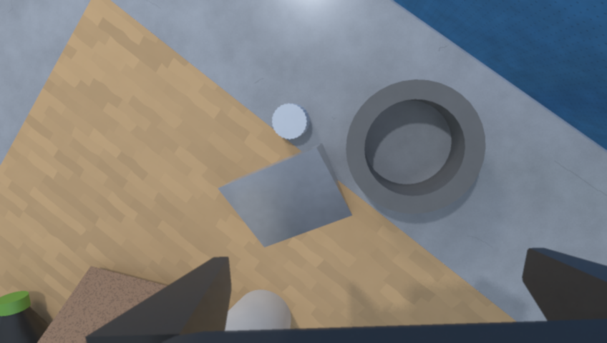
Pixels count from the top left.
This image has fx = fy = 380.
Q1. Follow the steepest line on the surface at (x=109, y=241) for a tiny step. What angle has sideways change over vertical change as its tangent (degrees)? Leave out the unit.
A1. 90

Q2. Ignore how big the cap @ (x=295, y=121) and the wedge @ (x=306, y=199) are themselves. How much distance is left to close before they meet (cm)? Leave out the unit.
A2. 1.4

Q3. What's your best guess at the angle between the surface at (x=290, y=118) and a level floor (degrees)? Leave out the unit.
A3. 0

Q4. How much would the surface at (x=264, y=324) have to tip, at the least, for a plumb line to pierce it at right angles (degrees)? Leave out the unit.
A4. 83

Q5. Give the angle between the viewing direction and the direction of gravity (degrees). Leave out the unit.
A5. 13

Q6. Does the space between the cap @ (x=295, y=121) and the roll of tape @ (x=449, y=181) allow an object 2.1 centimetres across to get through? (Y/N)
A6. Y.

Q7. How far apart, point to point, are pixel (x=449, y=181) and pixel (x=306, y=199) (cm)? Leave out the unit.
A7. 12.3

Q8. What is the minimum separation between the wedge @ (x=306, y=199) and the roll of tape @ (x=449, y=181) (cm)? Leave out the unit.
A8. 1.9

